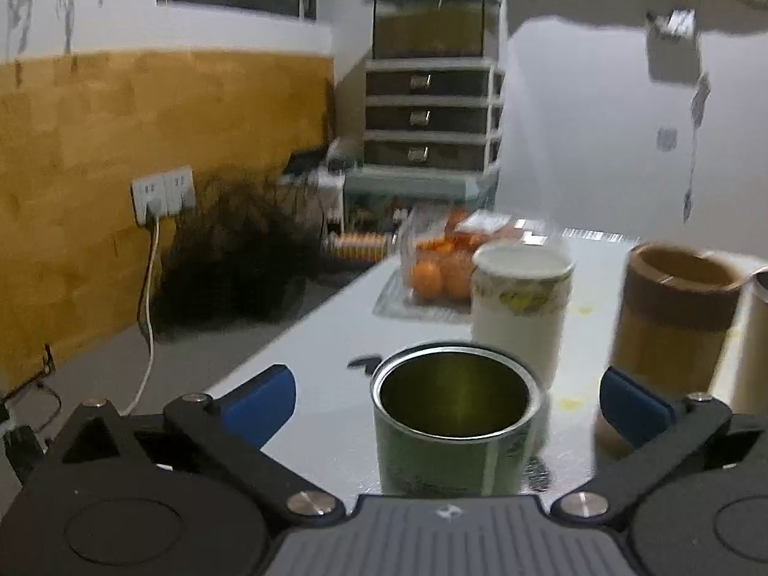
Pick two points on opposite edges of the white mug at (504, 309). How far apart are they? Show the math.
Physical size ~ 5.8 cm
Endpoints: (471, 304), (564, 320)
Apparent size = sqrt((564 - 471)**2 + (320 - 304)**2) = 94 px
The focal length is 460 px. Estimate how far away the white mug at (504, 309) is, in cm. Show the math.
Depth = focal length * physical size / apparent size = 460 * 5.8 / 94 = 28.4 cm
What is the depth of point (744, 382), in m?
0.256
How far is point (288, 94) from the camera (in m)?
1.177
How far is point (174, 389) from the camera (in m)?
0.612
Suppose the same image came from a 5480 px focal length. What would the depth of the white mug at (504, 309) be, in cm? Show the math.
Depth = focal length * physical size / apparent size = 5480 * 5.8 / 94 = 338.1 cm
